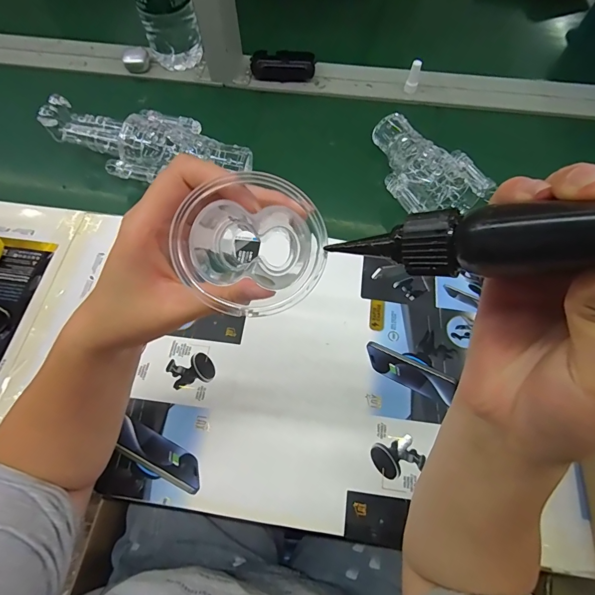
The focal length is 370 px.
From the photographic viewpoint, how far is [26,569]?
0.805ft

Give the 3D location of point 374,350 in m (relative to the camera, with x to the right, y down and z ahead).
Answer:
(0.092, 0.063, 0.438)

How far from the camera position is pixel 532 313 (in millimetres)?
159

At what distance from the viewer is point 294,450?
15.56 inches

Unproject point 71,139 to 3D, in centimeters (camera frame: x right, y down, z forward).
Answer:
(-34.4, -24.1, 56.0)

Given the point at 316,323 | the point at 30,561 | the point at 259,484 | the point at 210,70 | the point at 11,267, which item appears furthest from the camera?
the point at 210,70

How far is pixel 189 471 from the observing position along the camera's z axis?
0.38 metres

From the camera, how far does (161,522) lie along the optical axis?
45.3 centimetres

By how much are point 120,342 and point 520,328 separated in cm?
20.7

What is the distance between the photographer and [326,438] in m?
0.40

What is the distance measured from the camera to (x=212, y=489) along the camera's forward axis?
1.238 feet

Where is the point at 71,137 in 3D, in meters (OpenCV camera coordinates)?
(-0.342, -0.242, 0.557)

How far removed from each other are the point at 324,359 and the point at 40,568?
0.975 feet

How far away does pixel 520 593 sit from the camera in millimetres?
263

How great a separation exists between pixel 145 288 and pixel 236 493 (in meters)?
0.28

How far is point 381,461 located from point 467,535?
15.7 cm

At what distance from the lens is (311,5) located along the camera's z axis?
81.3 cm

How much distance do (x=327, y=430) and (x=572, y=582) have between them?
0.45 metres

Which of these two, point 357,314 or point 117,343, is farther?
point 357,314

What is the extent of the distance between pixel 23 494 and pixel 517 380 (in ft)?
1.13

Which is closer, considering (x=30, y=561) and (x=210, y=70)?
(x=30, y=561)

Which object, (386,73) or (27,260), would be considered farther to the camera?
(386,73)

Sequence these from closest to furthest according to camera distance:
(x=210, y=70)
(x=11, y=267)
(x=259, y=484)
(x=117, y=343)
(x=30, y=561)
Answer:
(x=117, y=343) → (x=30, y=561) → (x=259, y=484) → (x=11, y=267) → (x=210, y=70)
